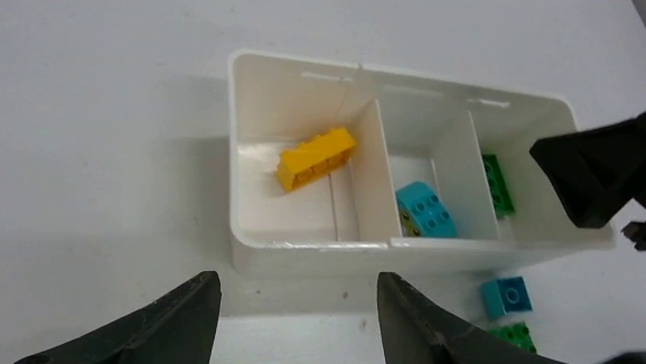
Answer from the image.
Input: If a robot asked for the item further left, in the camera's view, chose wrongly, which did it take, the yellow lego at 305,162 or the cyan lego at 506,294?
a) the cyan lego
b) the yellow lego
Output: a)
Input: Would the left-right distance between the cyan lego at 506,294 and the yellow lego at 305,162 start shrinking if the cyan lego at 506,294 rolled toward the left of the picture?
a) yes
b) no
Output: a)
